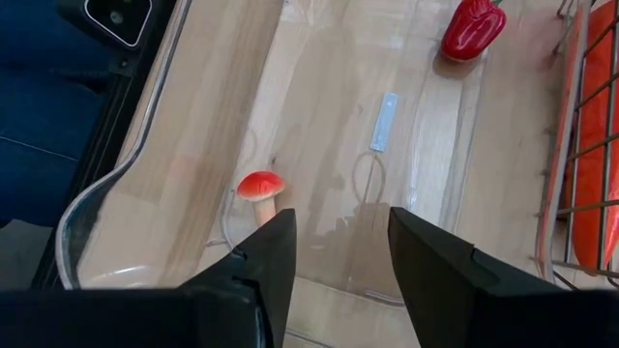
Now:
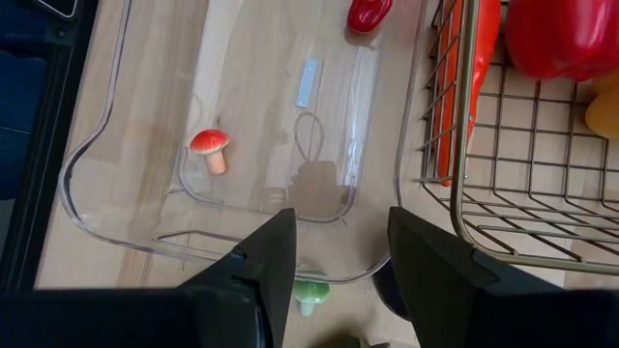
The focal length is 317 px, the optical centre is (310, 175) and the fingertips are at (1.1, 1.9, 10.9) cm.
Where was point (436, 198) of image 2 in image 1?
[570, 285]
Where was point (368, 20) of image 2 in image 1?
[471, 44]
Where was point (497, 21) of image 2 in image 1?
out of view
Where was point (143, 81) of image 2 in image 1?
[196, 114]
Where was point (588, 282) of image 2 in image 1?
out of view
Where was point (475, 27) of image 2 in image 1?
out of view
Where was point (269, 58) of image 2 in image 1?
[339, 91]
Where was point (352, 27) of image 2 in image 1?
[448, 53]
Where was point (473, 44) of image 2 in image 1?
out of view
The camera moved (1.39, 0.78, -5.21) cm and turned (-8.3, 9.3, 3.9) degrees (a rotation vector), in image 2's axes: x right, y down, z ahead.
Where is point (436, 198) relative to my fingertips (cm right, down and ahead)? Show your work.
Match in image 1: (570, 285)
Lens distortion: small
Without the rotation = (570, 285) rotated by (8.3, -9.3, -3.9) degrees = (491, 213)
Parallax in x = 491 - 436 = 55 px
Pixels from centre = 491 - 310 = 181 px
Depth = (focal length * move right - pixels from centre * move ahead) / parallax = (317 * 1.39 - 181 * (-5.21)) / 55 = (440.63 - (-943.01)) / 55 = 1383.64 / 55 = 25.2 cm
Right of the camera = (x - centre x) * depth / focal length = (436 - 310) * 25.2 / 317 = 10.0 cm
Down from the camera = (y - centre y) * depth / focal length = (198 - 175) * 25.2 / 317 = 1.8 cm
From the fingertips = (right, down, depth) - fingertips = (10.0, 1.8, 25.2) - (1.1, 1.9, 10.9) = (8.9, -0.1, 14.3) cm
If I closed now, would that point be between the fingertips? no
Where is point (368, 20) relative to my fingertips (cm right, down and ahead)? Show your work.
Match in image 1: (471, 44)
Lens distortion: small
Without the rotation = (471, 44) rotated by (8.3, -9.3, -3.9) degrees = (409, -12)
Parallax in x = 409 - 368 = 41 px
Pixels from centre = 409 - 310 = 99 px
Depth = (focal length * move right - pixels from centre * move ahead) / parallax = (317 * 1.39 - 99 * (-5.21)) / 41 = (440.63 - (-515.79)) / 41 = 956.42 / 41 = 23.3 cm
Right of the camera = (x - centre x) * depth / focal length = (368 - 310) * 23.3 / 317 = 4.3 cm
Down from the camera = (y - centre y) * depth / focal length = (20 - 175) * 23.3 / 317 = -11.4 cm
From the fingertips = (right, down, depth) - fingertips = (4.3, -11.4, 23.3) - (1.1, 1.9, 10.9) = (3.2, -13.3, 12.4) cm
If I closed now, would that point be between the fingertips? no
